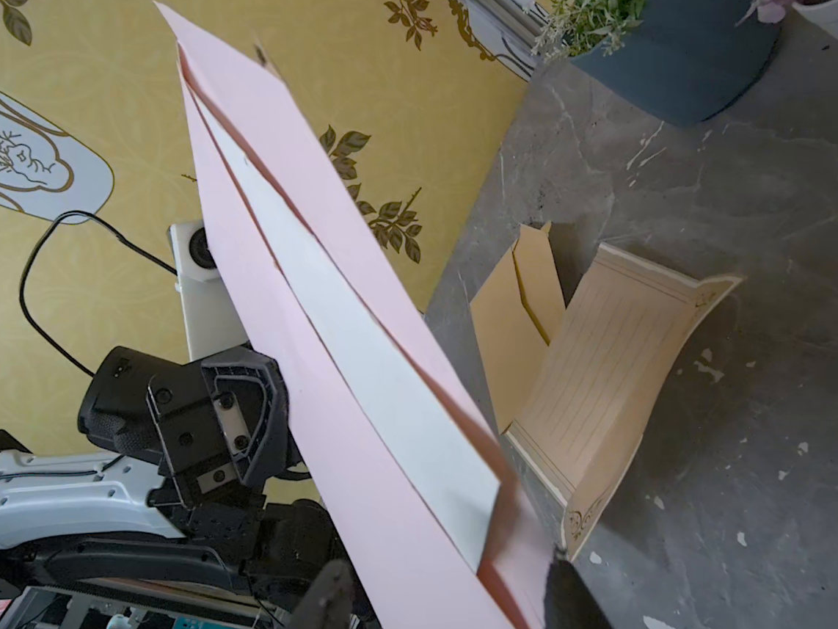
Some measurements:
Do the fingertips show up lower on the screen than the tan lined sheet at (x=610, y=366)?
Yes.
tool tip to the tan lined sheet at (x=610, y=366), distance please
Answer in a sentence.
Measured from the fingertips, the tan lined sheet at (x=610, y=366) is 0.327 m away.
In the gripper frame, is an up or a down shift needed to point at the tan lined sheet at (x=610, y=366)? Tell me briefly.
Move the gripper down.
